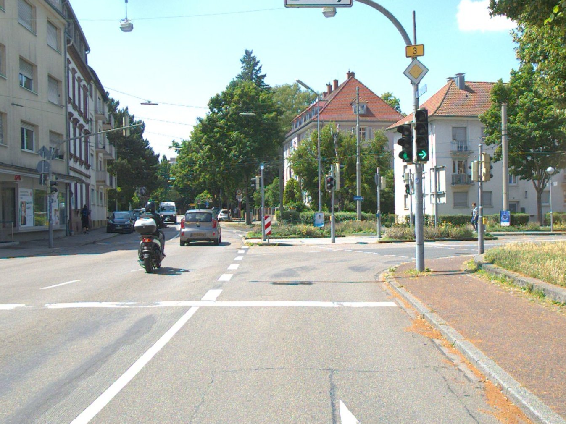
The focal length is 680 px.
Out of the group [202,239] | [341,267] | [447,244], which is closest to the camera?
[341,267]

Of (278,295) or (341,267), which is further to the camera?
(341,267)

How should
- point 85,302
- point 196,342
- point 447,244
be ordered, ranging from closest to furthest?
point 196,342, point 85,302, point 447,244

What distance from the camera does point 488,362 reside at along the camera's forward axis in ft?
20.9

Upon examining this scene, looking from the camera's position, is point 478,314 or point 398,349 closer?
point 398,349

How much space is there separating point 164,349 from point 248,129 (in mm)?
58575

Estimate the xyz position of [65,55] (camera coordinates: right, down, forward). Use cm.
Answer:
(-1290, -888, 4119)

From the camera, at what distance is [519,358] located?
644cm

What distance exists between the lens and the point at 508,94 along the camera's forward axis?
51.7 metres

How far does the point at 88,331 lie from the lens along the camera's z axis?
8.56m

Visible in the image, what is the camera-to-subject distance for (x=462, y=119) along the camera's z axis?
207 feet

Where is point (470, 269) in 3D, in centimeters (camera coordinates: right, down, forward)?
(409, 119, 1460)

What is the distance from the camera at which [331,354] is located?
7080 millimetres

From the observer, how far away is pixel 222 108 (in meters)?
63.5

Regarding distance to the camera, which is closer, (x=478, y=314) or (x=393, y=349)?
(x=393, y=349)

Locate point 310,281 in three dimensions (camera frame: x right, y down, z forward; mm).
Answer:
(572, 1346, 13822)

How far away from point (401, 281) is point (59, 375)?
8170 millimetres

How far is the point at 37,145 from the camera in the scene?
36.5 m

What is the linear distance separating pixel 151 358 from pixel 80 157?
144ft

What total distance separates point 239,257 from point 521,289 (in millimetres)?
10968

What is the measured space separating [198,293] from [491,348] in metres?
6.20

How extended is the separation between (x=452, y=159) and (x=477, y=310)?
182ft

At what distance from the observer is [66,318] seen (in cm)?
971
